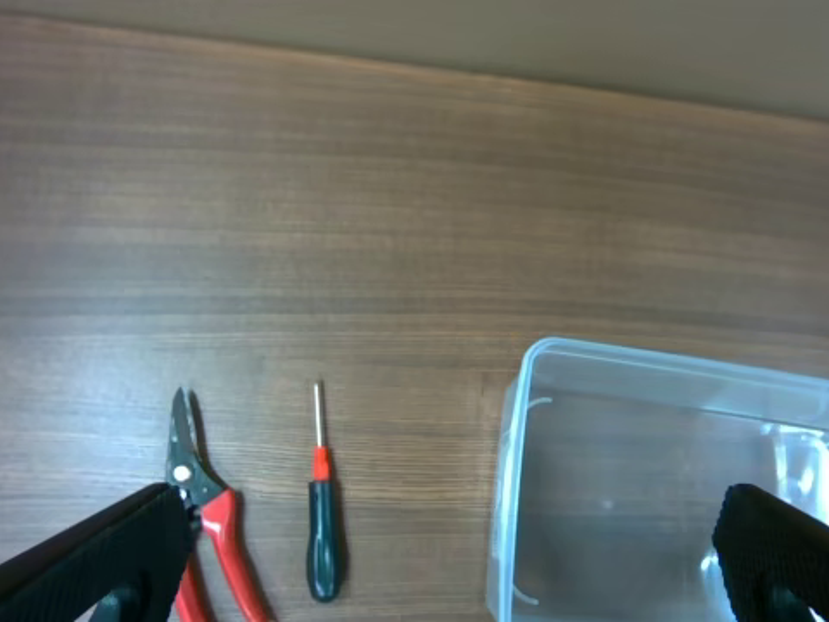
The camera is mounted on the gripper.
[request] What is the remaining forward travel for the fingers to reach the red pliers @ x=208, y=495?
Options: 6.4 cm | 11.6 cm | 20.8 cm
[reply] 20.8 cm
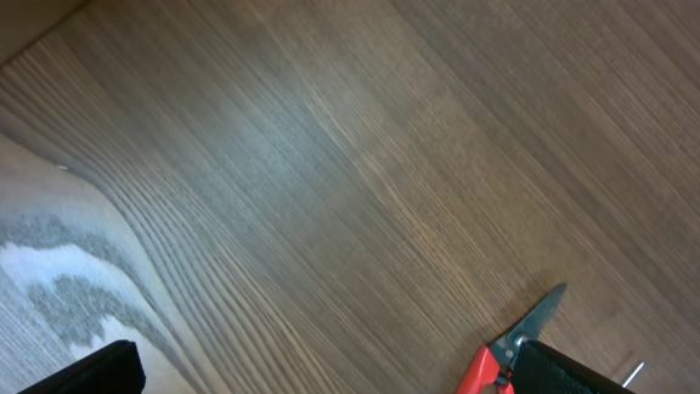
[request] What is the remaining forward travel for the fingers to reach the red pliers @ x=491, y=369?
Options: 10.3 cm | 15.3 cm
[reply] 15.3 cm
